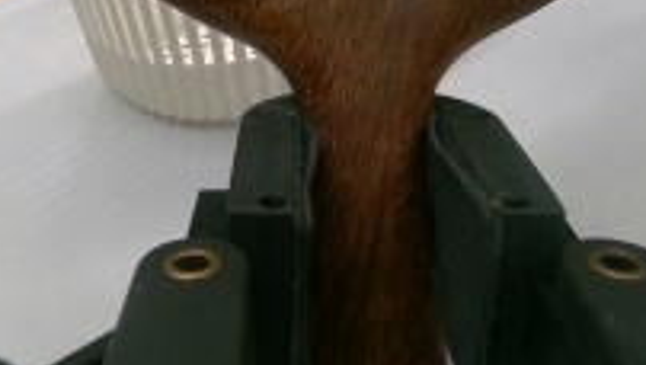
Q: What's the range from the camera to the surface at (116, 46)? Spell it out.
A: ten inches
Q: How far does the surface at (267, 200) lie from the point of view of this shot? Spell it out.
A: three inches
Q: I want to know how far the surface at (151, 136) is from the camera. Spell it out.
A: eleven inches
Q: Where along the depth axis is the surface at (135, 206), counting from the camera? Spell it out.
A: ten inches
Q: Checking: how far is the surface at (158, 4) from my camera right now? Spell it out.
A: nine inches
Q: Tell me the distance from the camera to the surface at (167, 203). Spell it out.
A: ten inches
Q: Guess how far the surface at (634, 40) is from the lens. Spell it out.
A: twelve inches
